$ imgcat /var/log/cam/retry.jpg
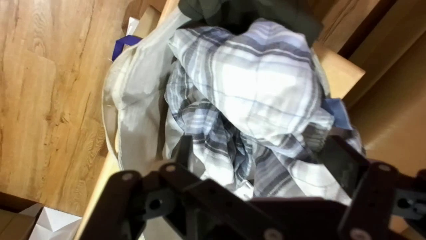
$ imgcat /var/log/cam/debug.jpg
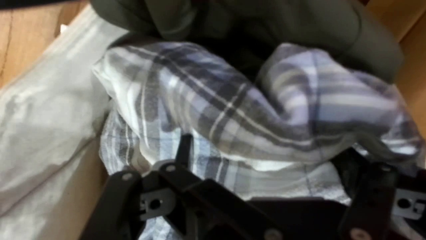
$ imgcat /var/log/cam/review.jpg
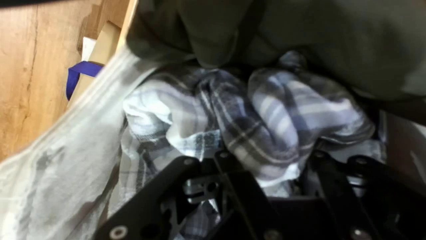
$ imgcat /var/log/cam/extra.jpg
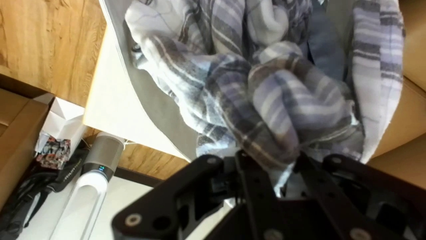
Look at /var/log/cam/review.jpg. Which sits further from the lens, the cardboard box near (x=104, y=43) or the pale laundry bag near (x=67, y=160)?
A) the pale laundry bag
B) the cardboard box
B
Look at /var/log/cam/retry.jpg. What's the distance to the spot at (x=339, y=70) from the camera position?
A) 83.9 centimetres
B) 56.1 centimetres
B
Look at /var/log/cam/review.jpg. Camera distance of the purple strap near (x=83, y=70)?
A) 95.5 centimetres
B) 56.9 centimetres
B
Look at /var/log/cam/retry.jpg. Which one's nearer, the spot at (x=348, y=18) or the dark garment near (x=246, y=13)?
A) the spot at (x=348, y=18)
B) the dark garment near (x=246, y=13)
B
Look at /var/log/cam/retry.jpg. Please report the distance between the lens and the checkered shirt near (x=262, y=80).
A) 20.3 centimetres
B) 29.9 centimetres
A
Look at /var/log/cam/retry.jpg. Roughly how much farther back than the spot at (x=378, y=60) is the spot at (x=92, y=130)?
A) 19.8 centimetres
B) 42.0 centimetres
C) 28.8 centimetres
B
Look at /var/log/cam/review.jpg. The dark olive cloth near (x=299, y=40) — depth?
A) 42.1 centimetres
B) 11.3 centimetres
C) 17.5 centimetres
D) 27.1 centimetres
B
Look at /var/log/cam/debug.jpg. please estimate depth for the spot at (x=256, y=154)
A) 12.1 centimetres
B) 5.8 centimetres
A
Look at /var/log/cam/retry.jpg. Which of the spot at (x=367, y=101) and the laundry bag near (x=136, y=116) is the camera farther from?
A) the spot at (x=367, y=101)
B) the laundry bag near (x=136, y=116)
A
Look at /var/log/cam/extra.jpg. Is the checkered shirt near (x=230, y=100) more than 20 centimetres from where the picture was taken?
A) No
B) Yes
A
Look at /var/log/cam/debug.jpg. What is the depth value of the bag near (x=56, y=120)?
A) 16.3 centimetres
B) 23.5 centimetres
A
